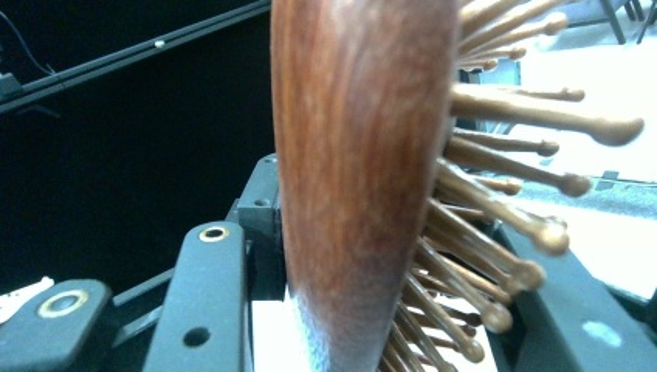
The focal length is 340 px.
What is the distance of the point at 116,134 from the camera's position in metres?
1.001

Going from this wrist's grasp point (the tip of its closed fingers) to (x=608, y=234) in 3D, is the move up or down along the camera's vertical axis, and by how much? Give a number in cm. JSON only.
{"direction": "down", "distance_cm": 4.8}

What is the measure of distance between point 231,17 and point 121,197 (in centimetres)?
67.3

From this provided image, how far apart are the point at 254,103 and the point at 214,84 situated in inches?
6.13

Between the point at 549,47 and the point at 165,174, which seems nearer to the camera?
the point at 165,174

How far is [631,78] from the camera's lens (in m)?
2.004

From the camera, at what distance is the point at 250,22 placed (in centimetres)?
112.8

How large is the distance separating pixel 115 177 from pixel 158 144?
0.531 ft

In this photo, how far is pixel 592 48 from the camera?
2621 mm

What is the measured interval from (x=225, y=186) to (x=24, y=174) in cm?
56.3

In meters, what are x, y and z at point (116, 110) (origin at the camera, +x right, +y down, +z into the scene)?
(-0.618, -0.220, 0.981)

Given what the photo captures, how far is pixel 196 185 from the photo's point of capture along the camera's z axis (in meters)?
1.190

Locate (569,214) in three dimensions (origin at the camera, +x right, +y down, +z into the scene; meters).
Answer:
(0.303, 0.036, 0.419)

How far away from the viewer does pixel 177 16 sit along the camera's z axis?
99.1 cm

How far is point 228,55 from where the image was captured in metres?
1.117

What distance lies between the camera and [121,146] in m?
1.022

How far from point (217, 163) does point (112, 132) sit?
0.335 metres

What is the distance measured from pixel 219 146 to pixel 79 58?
0.456 m

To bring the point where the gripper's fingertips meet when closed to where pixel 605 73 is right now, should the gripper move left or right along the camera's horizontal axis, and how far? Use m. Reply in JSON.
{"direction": "right", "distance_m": 1.799}

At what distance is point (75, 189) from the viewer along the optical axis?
3.250ft

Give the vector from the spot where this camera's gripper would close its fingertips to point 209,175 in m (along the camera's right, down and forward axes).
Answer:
(-0.431, -0.042, 1.092)

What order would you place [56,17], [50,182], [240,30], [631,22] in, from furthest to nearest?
[631,22], [240,30], [50,182], [56,17]

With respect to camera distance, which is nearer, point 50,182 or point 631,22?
point 50,182

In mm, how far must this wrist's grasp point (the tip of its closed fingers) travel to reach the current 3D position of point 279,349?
318

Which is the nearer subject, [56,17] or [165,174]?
[56,17]

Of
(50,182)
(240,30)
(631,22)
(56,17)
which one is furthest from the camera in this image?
(631,22)

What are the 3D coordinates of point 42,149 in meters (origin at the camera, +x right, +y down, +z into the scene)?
(-0.780, -0.099, 0.914)
